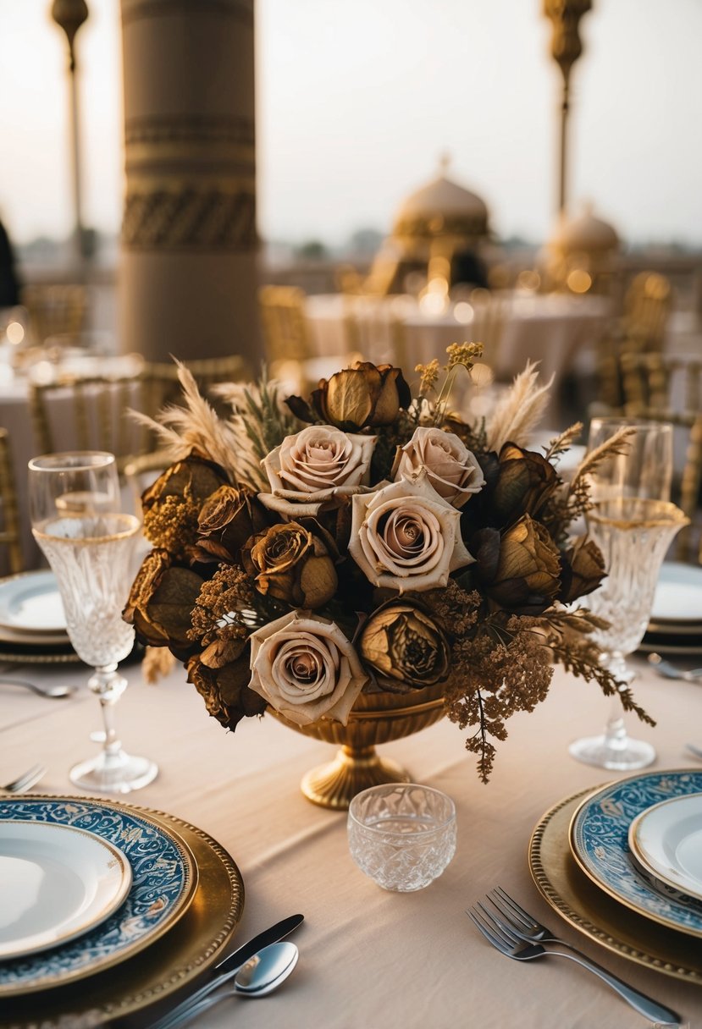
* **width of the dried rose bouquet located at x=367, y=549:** 32.3 cm.
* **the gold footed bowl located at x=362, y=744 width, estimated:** 13.2 cm.
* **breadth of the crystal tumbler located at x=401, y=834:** 7.6 cm.
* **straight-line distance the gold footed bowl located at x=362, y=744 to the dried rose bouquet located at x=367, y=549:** 21.3 cm.
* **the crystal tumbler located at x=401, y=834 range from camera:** 103.6 cm.
